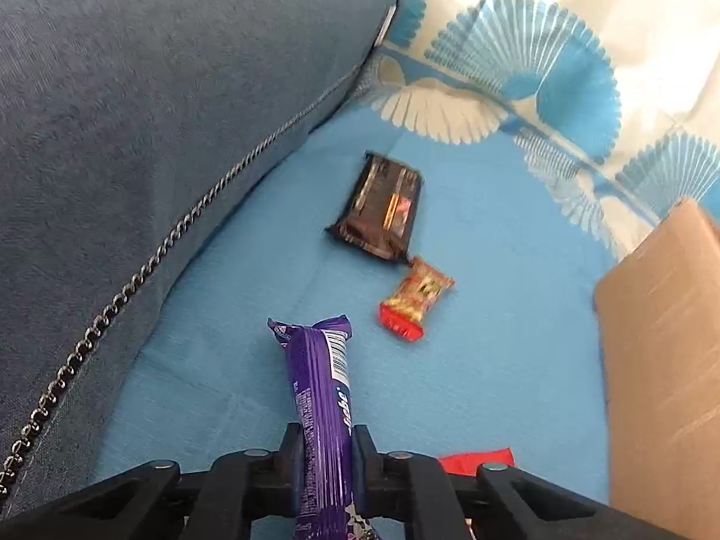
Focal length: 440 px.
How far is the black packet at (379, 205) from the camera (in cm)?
29.1
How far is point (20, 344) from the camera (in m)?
0.100
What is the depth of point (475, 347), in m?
0.252
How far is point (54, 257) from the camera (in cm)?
10.4
